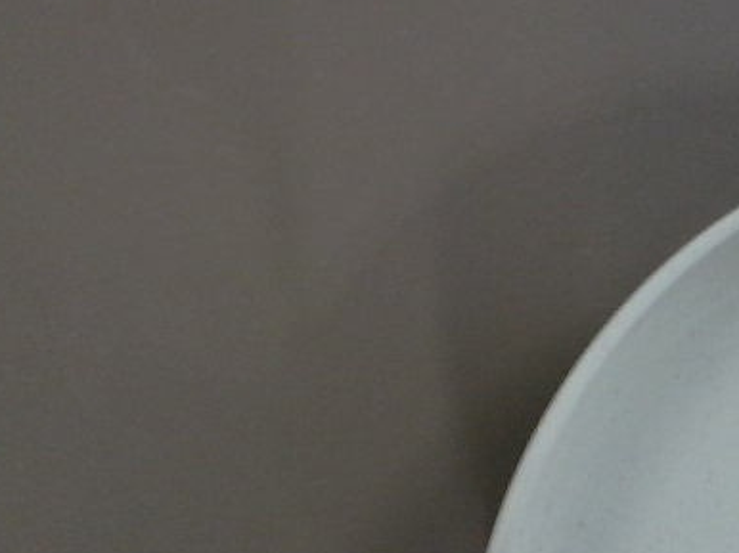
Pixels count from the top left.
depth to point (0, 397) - 18.0 cm
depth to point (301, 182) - 18.6 cm
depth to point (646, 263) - 19.4 cm
